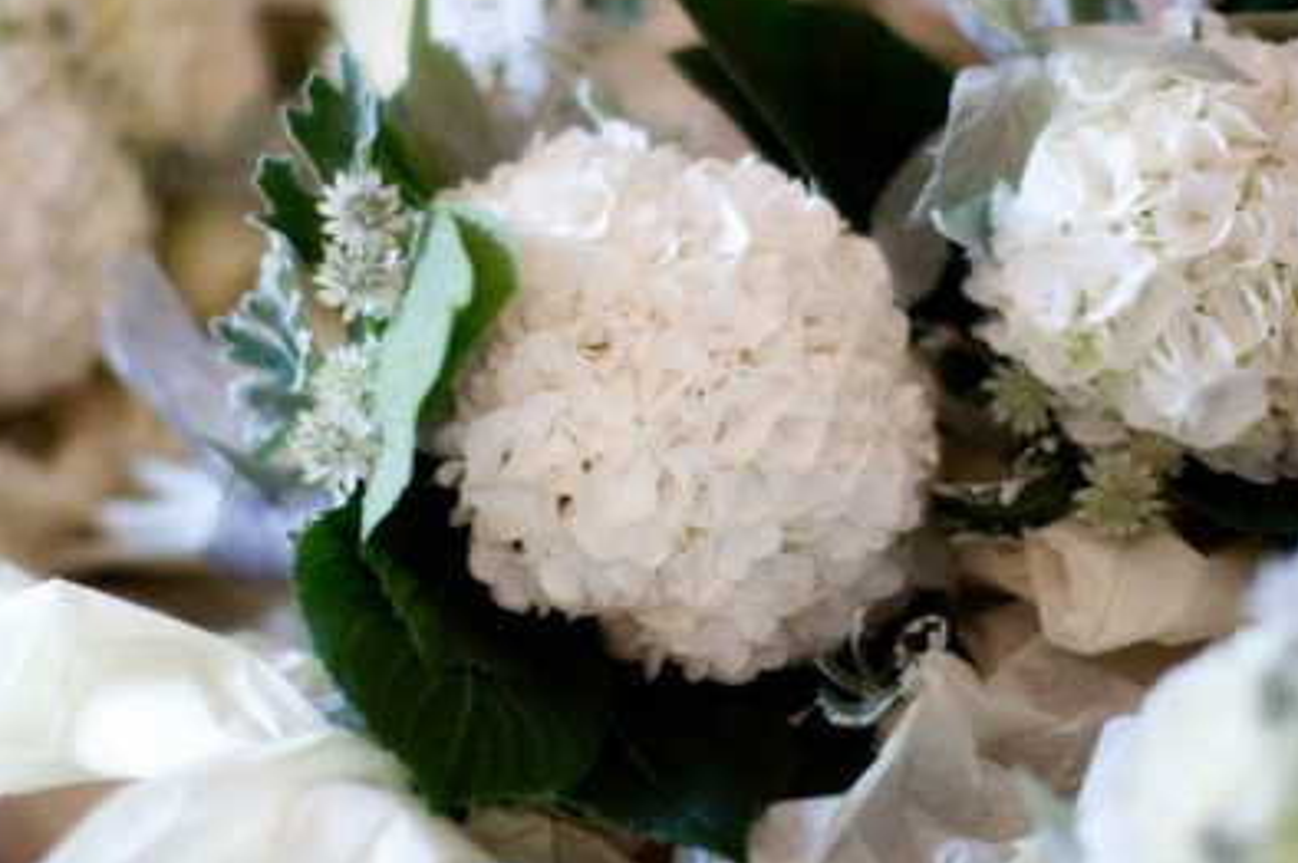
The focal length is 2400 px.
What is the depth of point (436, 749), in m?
0.584
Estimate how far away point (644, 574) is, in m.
0.591
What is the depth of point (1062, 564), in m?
0.642
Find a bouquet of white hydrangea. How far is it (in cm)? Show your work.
Location: (568, 452)
Edges: (291, 110), (858, 769)
Apparent size = sqrt((858 - 291)^2 + (769 - 110)^2) = 869 px
Actual size ≈ 21.7 cm
Depth = focal length * actual size / apparent size = 2400 * 21.7 / 869 = 59.9 cm
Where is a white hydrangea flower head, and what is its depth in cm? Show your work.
Location: (690, 410)
Edges: (604, 133), (769, 667)
Apparent size = sqrt((769 - 604)^2 + (667 - 133)^2) = 559 px
Actual size ≈ 13.9 cm
Depth = focal length * actual size / apparent size = 2400 * 13.9 / 559 = 59.7 cm
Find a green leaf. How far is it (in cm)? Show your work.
Location: (433, 334)
Edges: (364, 525), (479, 212)
Apparent size = sqrt((479 - 364)^2 + (525 - 212)^2) = 333 px
Actual size ≈ 8.1 cm
Depth = focal length * actual size / apparent size = 2400 * 8.1 / 333 = 58.4 cm
